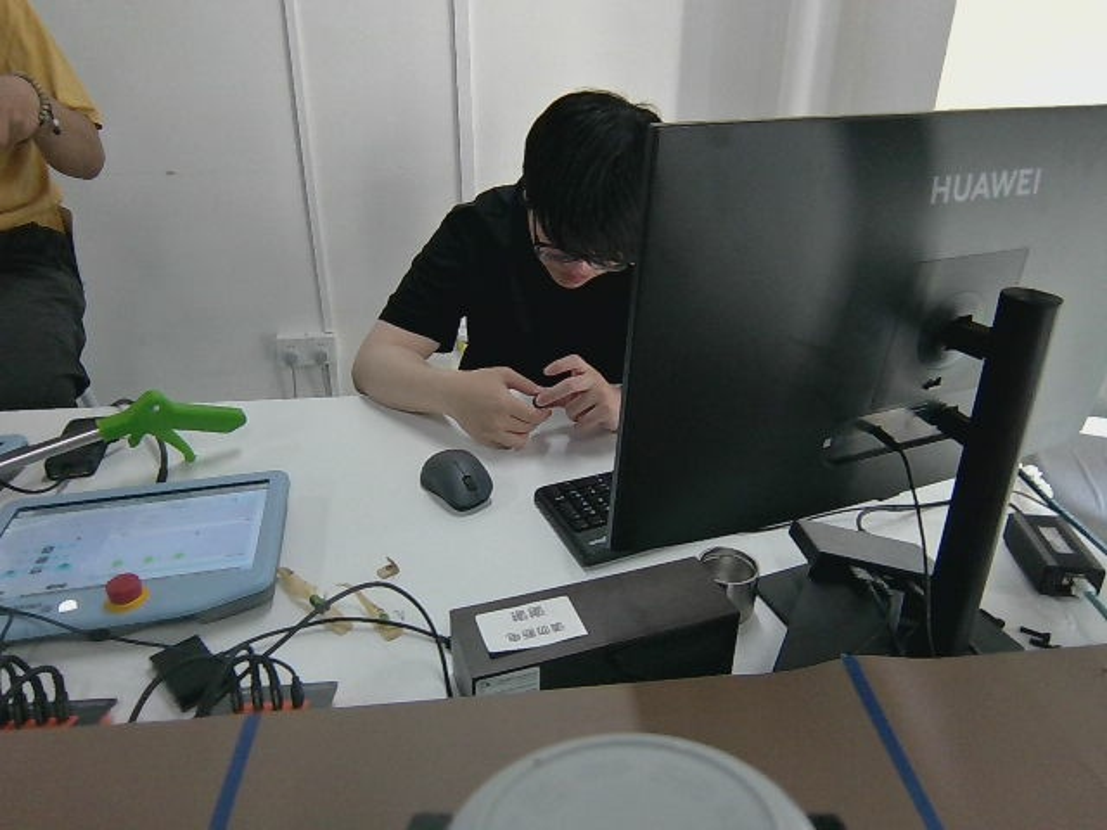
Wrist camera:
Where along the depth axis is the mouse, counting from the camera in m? Estimated at 0.918 meters.
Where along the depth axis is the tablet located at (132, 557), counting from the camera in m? Estimated at 0.779 meters.
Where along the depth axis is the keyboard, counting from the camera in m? Estimated at 0.884 meters.
